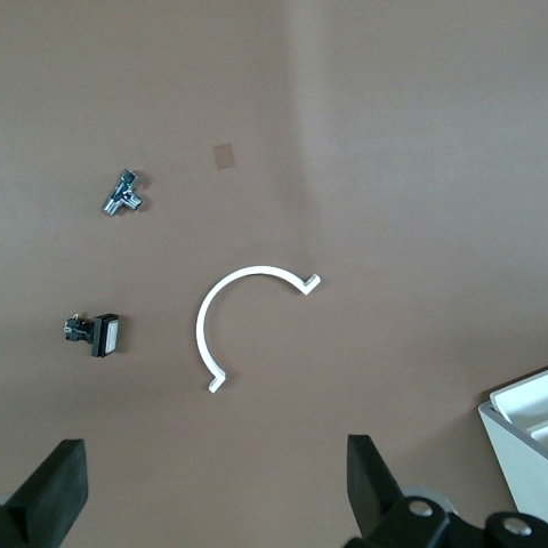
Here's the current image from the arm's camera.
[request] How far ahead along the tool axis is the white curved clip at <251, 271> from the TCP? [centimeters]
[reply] 40.1
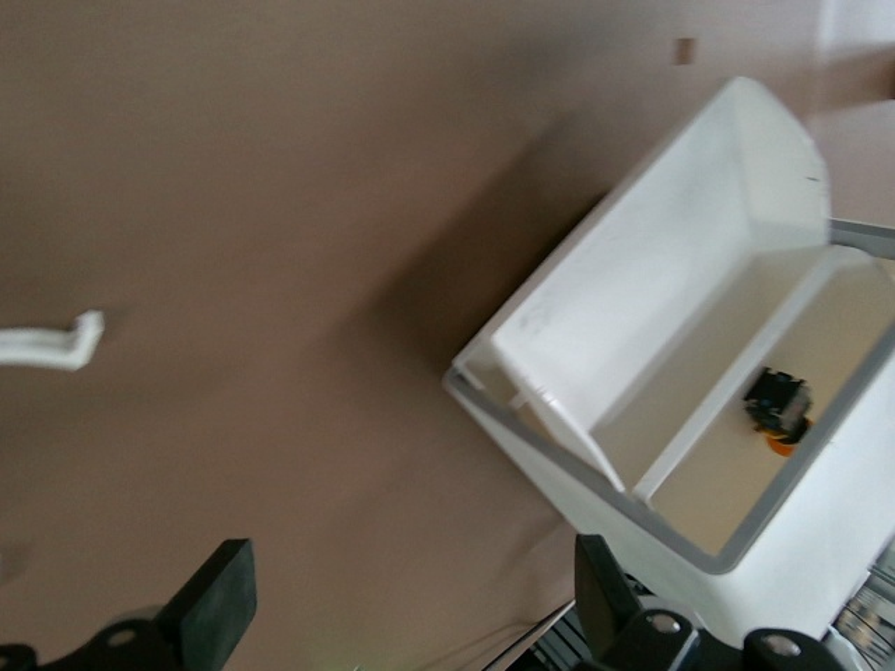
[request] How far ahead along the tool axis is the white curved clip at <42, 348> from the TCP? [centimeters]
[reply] 14.4
